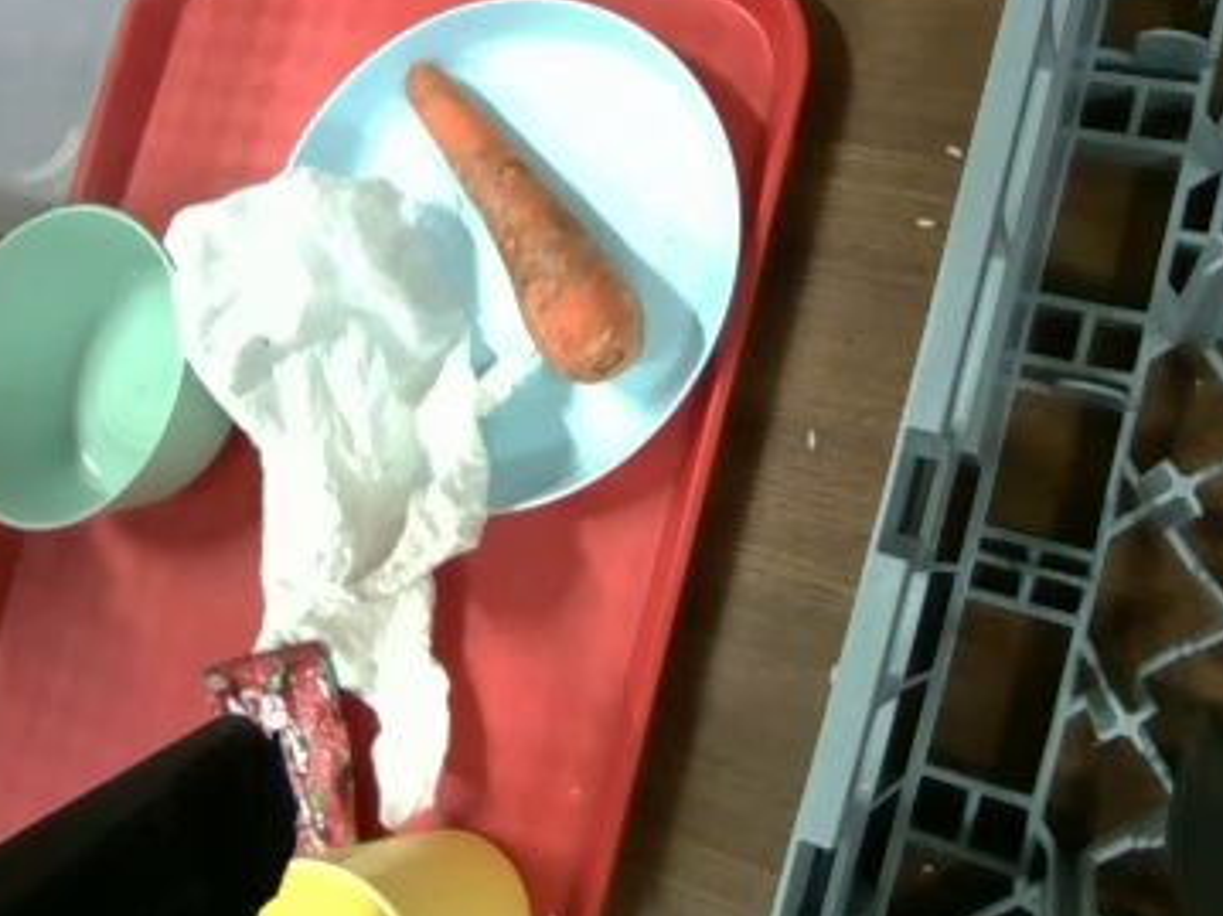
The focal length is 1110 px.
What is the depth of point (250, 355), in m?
0.354
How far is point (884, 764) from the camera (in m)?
0.310
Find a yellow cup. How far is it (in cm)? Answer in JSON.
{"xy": [403, 914], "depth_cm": 29.0}
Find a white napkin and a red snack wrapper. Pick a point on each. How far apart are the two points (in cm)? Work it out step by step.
White napkin: pixel (318, 308), depth ≈ 35.8 cm
Red snack wrapper: pixel (274, 689), depth ≈ 38.5 cm
Offset across the image ≈ 13.4 cm
Depth offset = 38.5 - 35.8 = 2.7 cm
Straight-line distance = √(offset across the image² + depth offset²) = √(13.4² + 2.7²) = 13.7 cm
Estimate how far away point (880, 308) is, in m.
0.359
